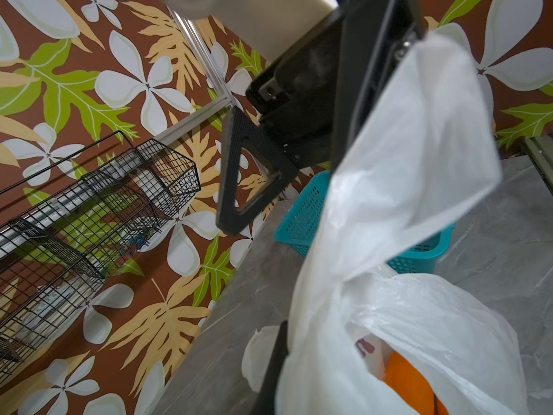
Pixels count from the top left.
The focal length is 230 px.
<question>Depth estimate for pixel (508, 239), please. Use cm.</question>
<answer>37.5 cm.</answer>
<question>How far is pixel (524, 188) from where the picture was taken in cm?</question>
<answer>42.7 cm.</answer>
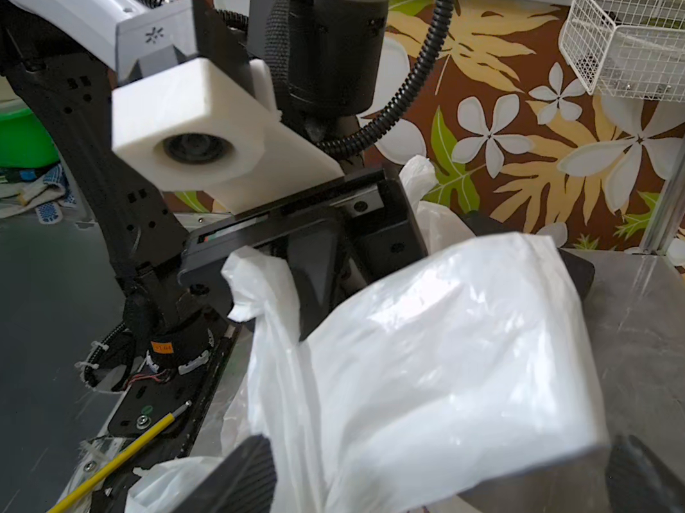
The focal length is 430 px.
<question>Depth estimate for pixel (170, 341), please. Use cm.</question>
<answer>54.6 cm.</answer>
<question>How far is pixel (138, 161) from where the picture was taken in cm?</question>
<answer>13.9 cm.</answer>
